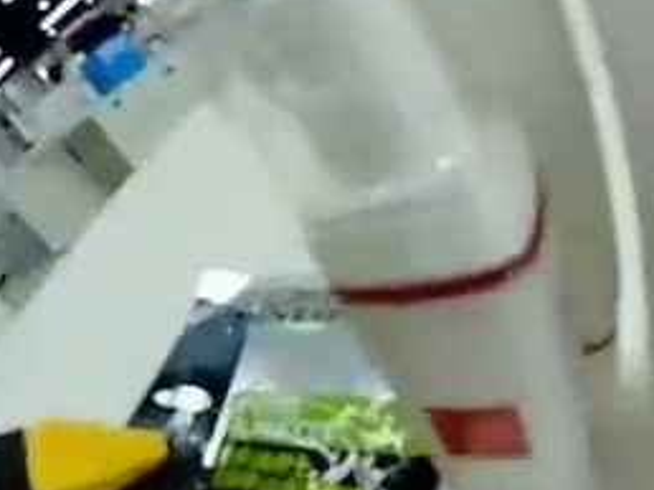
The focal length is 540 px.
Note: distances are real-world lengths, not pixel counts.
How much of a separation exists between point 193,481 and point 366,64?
0.141 meters

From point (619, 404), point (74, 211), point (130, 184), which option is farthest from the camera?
point (74, 211)

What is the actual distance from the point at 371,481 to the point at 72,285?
1.160 feet

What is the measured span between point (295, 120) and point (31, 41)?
555.9 centimetres

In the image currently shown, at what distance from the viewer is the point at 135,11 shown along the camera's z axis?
4903 millimetres

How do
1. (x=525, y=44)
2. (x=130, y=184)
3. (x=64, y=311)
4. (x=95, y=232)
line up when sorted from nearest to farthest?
1. (x=525, y=44)
2. (x=64, y=311)
3. (x=95, y=232)
4. (x=130, y=184)

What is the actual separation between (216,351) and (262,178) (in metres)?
0.188

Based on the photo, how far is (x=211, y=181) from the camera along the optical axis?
41.2 centimetres

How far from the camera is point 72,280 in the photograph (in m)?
0.414

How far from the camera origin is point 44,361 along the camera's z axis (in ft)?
1.027

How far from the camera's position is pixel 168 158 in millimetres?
571

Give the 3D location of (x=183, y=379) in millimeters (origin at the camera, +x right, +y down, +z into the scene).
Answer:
(-52, 48, 184)

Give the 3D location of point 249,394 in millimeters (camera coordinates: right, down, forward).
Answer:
(-25, 48, 166)

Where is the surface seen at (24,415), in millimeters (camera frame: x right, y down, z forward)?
(-181, 95, 268)

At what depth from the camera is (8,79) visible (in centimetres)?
428.5

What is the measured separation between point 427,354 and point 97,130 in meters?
3.532

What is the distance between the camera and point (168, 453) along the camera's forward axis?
0.523 feet

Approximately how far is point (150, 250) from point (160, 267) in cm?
4.4

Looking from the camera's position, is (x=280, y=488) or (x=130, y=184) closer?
(x=280, y=488)

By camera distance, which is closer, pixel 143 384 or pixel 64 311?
pixel 143 384

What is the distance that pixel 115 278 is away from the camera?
358 millimetres

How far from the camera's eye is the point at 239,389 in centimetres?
16.9

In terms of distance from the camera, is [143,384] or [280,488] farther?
[143,384]
